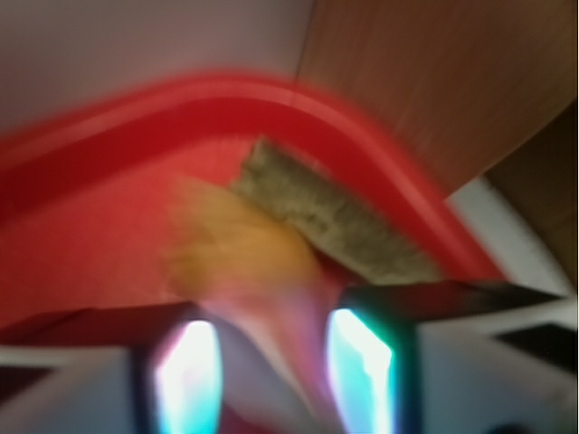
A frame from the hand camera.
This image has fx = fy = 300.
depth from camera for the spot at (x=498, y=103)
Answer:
64 mm
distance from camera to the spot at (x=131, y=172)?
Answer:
97 mm
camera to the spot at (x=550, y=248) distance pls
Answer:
101 mm
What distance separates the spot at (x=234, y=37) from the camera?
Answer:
94 mm
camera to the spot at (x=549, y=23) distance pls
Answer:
48 mm
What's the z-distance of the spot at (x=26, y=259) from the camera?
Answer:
81 mm
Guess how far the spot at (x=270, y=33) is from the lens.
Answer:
99 mm
